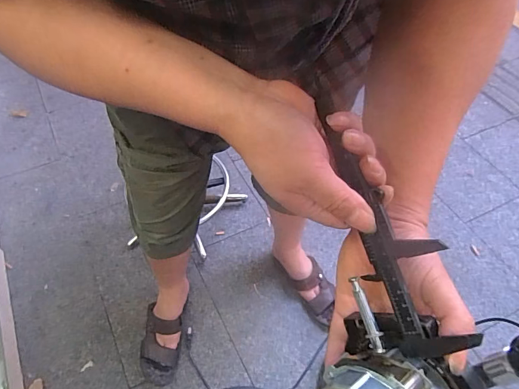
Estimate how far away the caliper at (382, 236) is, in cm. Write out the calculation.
Edges: (326, 94), (429, 358)
Physical size: about 21.4 cm
Size in the image = sqrt((429 - 326)^2 + (358 - 94)^2) = 283 px
Focal length: about 390 px
Distance = focal length * physical size / size in the image = 390 * 21.4 / 283 = 29.5 cm
